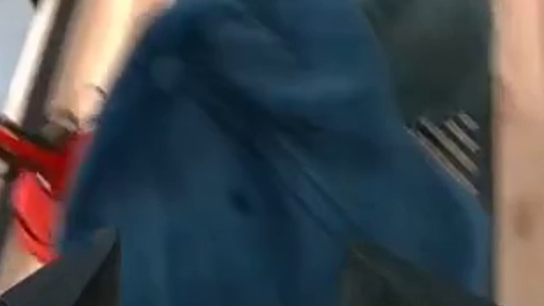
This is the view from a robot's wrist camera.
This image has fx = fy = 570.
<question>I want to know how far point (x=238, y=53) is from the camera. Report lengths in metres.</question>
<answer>0.248</answer>
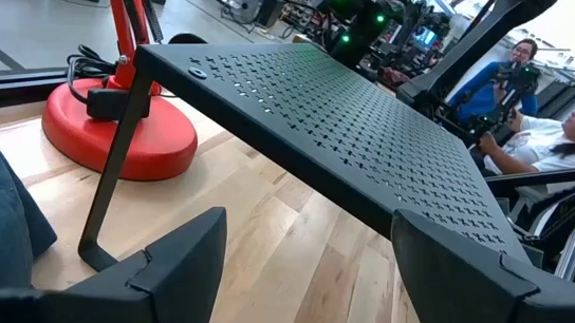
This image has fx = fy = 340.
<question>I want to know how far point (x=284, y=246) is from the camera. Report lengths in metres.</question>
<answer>0.381</answer>
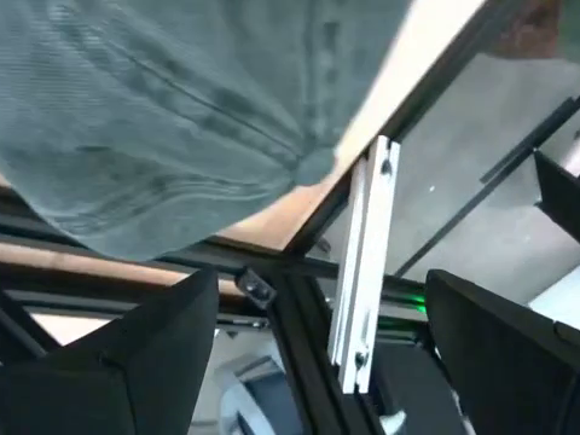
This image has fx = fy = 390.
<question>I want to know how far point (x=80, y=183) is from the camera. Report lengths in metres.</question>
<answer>0.101</answer>
